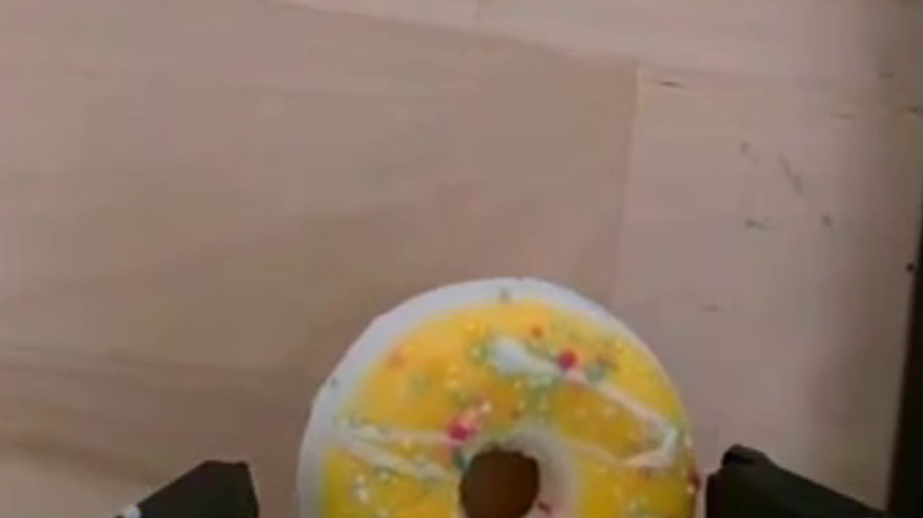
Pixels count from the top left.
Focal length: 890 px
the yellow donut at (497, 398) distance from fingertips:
1.3 centimetres
